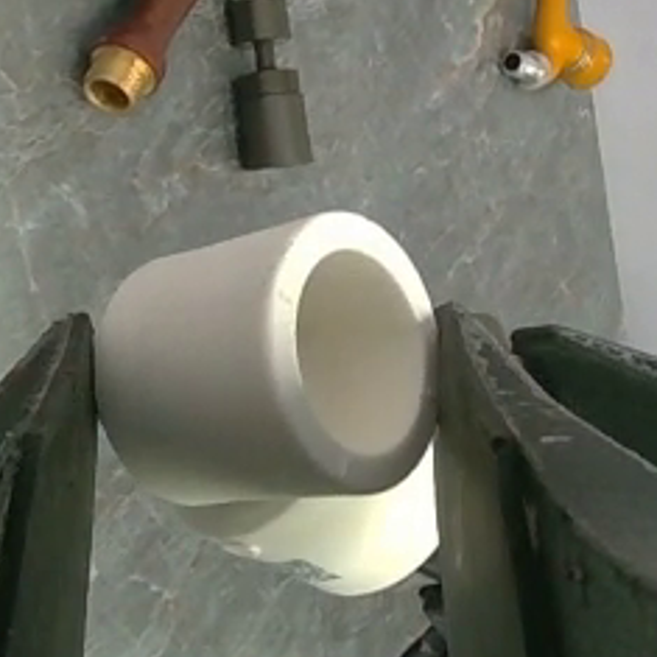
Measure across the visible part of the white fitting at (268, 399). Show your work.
Real size ~ 3.2 cm
Opposite edges: (257, 232), (275, 500)
Apparent size = sqrt((275 - 257)**2 + (500 - 232)**2) = 269 px
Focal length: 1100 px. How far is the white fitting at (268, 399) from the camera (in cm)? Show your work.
Depth = focal length * real size / apparent size = 1100 * 3.2 / 269 = 13.1 cm
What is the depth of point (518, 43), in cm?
71.1
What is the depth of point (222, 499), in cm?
13.4
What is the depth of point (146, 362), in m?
0.132
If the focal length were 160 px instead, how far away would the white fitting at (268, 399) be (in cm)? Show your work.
Depth = focal length * real size / apparent size = 160 * 3.2 / 269 = 1.9 cm
